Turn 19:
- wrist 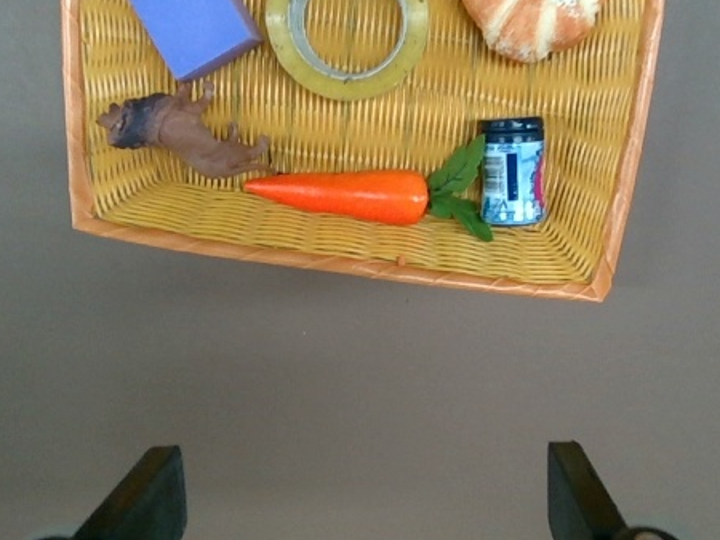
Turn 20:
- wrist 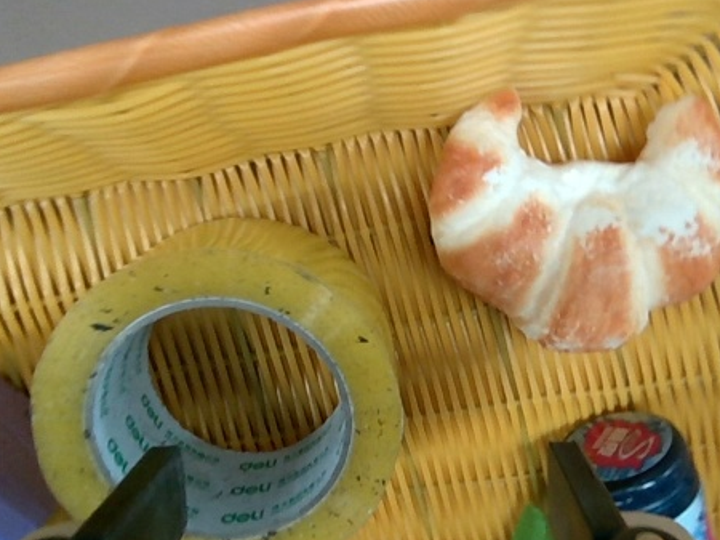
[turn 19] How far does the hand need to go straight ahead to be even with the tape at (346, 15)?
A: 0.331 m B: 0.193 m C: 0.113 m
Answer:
A
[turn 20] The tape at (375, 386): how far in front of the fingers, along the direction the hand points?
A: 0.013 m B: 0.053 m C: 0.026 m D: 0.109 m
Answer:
C
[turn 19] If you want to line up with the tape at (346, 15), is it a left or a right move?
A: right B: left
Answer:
B
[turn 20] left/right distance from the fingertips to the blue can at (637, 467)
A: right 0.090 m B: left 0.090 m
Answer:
A
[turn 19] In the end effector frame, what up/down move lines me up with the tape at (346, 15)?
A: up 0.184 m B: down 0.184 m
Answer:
A
